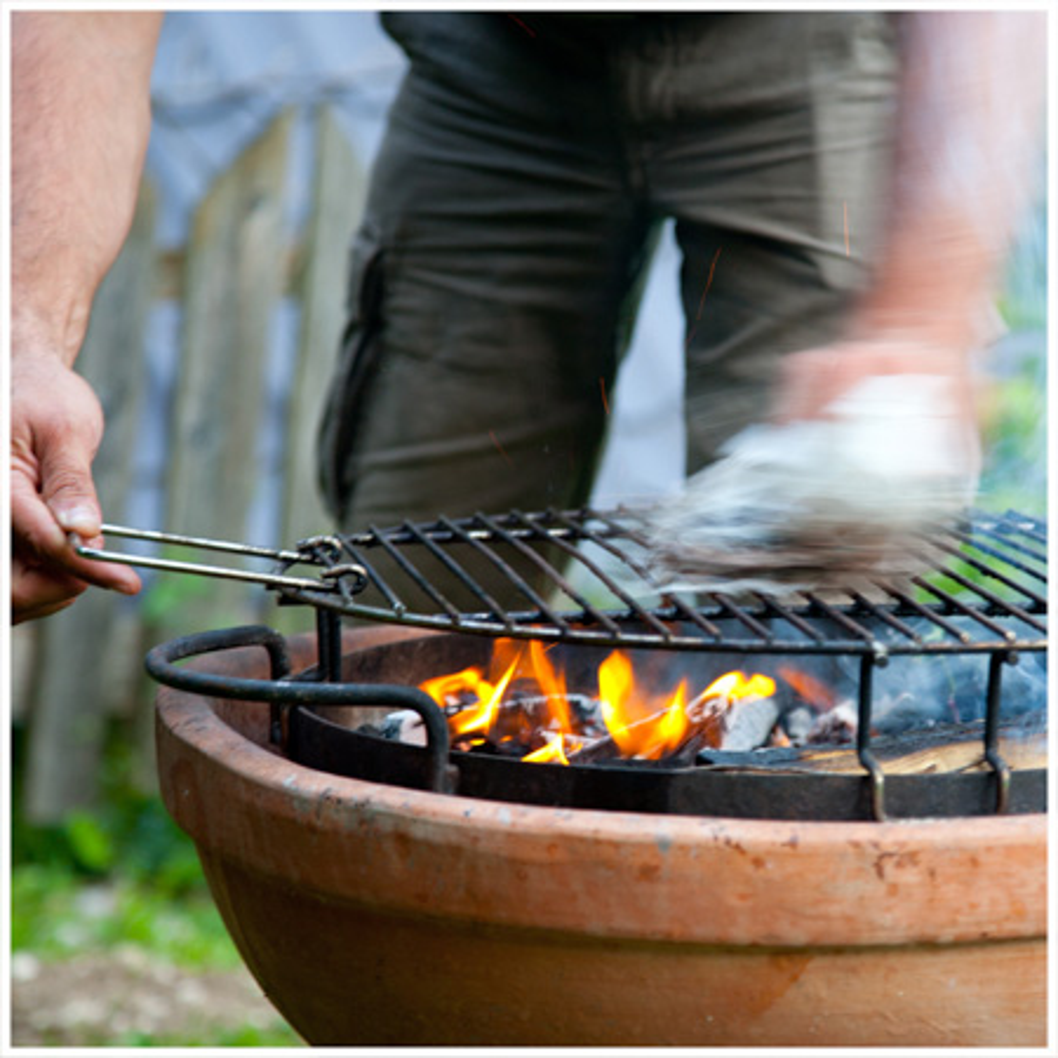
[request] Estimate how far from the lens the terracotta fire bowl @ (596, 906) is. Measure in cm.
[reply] 106.9 cm
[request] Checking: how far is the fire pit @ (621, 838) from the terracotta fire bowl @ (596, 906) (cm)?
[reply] 4.0 cm
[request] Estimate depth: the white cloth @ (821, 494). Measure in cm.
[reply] 113.3 cm
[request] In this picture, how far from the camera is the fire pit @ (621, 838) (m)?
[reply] 1.061 m
